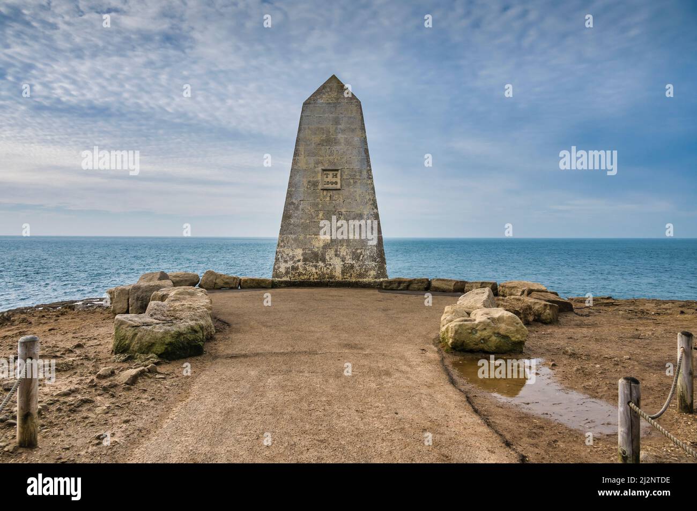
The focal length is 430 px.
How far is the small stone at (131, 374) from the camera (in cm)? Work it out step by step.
Edge pixels: (123, 384), (143, 366)
Physical size ≈ 33.1 cm
Apparent size = √((143 − 123)² + (384 − 366)²) = 27 px
Depth = focal length × physical size / apparent size = 430 × 33.1 / 27 = 527.1 cm
